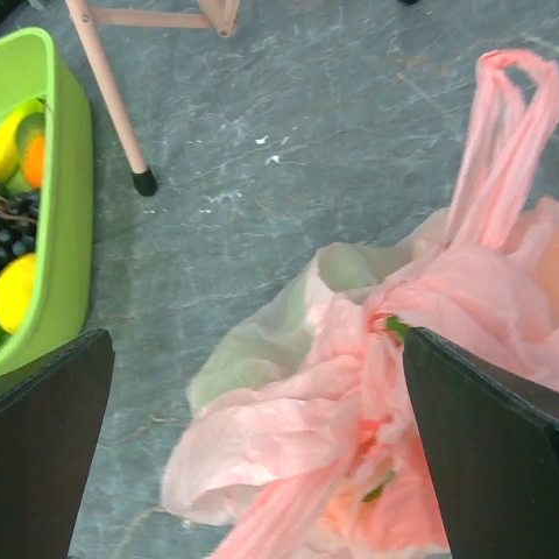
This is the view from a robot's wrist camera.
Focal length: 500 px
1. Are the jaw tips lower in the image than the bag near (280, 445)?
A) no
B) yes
A) no
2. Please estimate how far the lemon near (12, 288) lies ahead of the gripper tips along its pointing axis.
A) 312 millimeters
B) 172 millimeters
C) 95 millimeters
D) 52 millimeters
B) 172 millimeters
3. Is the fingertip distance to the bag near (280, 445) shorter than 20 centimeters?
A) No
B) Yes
B) Yes
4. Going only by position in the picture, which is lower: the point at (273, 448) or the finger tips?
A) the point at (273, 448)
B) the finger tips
A) the point at (273, 448)
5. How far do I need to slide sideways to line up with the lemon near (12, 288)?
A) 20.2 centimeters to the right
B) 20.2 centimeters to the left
B) 20.2 centimeters to the left
